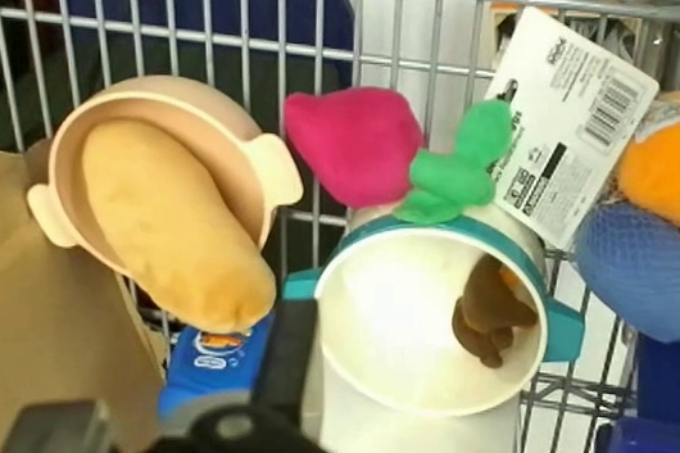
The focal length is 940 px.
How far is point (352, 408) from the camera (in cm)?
54.7
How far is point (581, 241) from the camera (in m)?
0.472
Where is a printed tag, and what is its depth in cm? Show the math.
Position in the image: (576, 94)
Opposite edges: (503, 210), (594, 43)
Size in the image = sqrt((594 - 503)^2 + (210 - 43)^2) = 190 px
True size ≈ 10.0 cm
Distance = focal length * true size / size in the image = 940 * 10.0 / 190 = 49.5 cm
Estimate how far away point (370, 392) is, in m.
0.542
